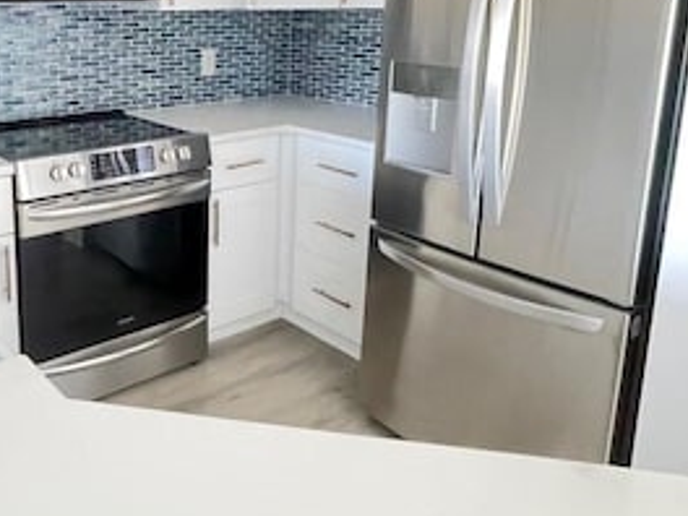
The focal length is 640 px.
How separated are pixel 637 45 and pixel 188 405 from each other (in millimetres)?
1768

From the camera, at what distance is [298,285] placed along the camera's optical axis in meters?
2.84

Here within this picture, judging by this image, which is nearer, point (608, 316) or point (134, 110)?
point (608, 316)

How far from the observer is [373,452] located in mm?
746

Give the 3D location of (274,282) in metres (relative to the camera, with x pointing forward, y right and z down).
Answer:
(2.87, -0.33, 0.09)

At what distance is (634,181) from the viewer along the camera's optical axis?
67.2 inches

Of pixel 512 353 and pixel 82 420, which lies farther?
pixel 512 353

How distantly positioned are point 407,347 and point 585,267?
0.63 m

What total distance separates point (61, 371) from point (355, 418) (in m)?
1.05

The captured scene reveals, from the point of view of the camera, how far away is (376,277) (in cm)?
226

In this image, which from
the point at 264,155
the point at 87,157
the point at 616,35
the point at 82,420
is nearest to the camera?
the point at 82,420

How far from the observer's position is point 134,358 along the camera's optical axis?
2.35m

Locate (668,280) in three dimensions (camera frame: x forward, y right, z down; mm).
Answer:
(1746, 675, 16)

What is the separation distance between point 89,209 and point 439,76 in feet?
3.77

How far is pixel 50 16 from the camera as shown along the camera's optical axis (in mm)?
2262

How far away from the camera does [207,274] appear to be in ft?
8.32

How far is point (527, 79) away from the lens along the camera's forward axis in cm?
174

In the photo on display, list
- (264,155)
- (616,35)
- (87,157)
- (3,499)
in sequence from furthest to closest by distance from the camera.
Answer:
(264,155) > (87,157) > (616,35) > (3,499)

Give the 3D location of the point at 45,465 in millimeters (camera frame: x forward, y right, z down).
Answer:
(650, -308, 212)

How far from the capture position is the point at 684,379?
1.80 m

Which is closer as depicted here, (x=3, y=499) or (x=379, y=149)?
(x=3, y=499)

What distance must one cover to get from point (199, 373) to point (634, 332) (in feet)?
4.82

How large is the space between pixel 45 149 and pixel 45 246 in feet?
1.06
